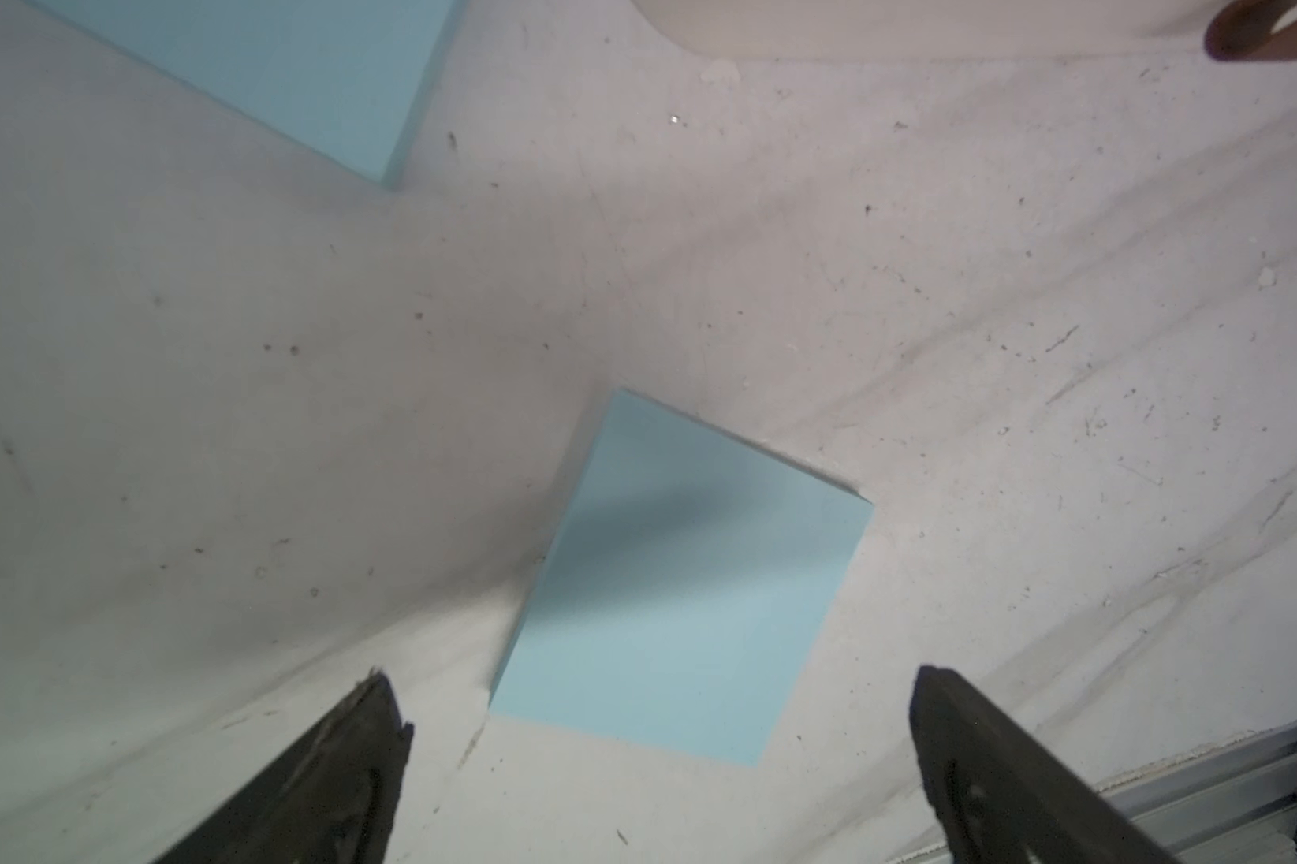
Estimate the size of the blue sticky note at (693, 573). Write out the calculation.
Actual span ≈ 7.9 cm
Opposite edges: (625, 739), (746, 444)
Span in pixels = √((746 - 625)² + (739 - 444)²) = 319 px
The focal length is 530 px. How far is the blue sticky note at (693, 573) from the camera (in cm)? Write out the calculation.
Depth = focal length · actual span / span in pixels = 530 · 7.9 / 319 = 13.1 cm
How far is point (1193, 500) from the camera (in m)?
0.186
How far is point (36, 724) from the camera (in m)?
0.101
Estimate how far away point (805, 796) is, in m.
0.164
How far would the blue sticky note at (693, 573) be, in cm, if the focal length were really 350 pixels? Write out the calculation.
Depth = focal length · actual span / span in pixels = 350 · 7.9 / 319 = 8.7 cm
